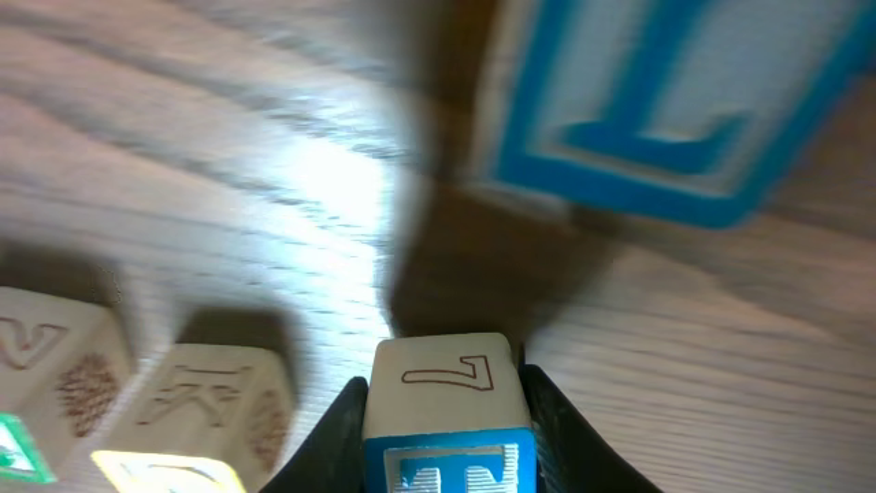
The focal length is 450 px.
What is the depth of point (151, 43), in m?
0.073
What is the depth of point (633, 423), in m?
0.120
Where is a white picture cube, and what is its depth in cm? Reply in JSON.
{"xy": [196, 438], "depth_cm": 9.0}
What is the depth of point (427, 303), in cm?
10.1
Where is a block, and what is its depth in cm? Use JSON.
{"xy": [448, 438], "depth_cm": 7.4}
